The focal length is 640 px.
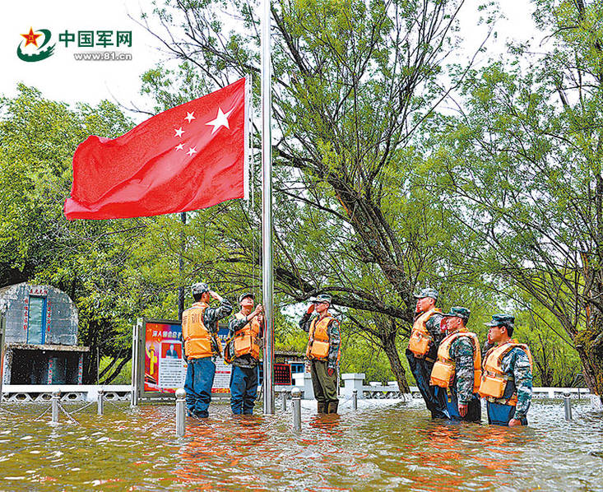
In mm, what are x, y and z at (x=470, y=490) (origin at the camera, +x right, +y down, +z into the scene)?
(1124, 1631, 4270)

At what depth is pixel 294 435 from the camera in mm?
7504

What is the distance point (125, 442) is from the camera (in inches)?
275

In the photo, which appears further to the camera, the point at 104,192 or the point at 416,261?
the point at 416,261

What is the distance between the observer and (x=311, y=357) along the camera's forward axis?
11383 mm

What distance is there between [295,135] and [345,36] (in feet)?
8.14

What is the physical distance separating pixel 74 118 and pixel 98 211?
2474 centimetres

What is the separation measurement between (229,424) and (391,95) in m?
8.45

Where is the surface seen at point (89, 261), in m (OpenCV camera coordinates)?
(-9.03, 0.65, 27.25)

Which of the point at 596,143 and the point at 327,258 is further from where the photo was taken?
the point at 327,258

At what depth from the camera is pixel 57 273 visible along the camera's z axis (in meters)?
28.5

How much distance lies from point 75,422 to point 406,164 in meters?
9.52

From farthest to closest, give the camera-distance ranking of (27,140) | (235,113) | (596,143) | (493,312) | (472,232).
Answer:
(27,140) → (493,312) → (472,232) → (596,143) → (235,113)

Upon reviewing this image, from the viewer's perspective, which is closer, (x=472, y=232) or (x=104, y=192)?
(x=104, y=192)

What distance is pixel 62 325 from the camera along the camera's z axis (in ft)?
91.1

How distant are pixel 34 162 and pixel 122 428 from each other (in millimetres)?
24947

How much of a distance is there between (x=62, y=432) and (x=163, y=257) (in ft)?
29.3

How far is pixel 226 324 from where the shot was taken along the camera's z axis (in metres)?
16.6

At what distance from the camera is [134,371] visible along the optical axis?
592 inches

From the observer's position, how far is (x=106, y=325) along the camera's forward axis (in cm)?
3166

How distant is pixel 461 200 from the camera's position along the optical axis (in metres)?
16.0

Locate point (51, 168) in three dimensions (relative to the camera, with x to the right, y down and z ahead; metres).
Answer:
(-11.34, -3.53, 29.06)

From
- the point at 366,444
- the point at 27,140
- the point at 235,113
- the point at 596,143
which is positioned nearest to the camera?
the point at 366,444
